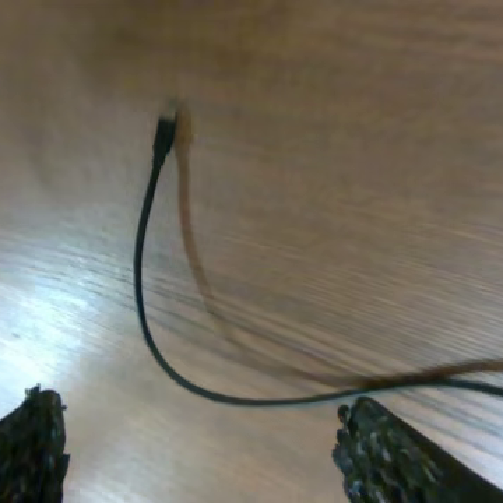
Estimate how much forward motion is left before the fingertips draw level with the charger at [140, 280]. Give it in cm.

That'd be 16.7 cm.

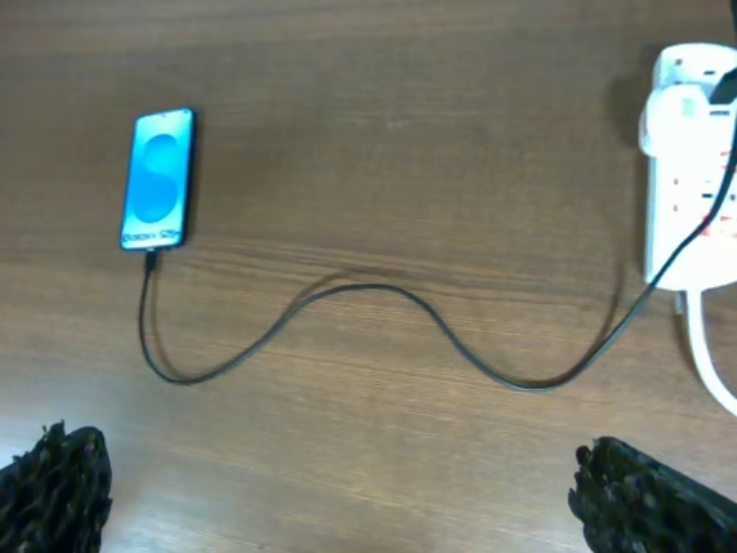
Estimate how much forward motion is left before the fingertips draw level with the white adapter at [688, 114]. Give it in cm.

That'd be 31.8 cm.

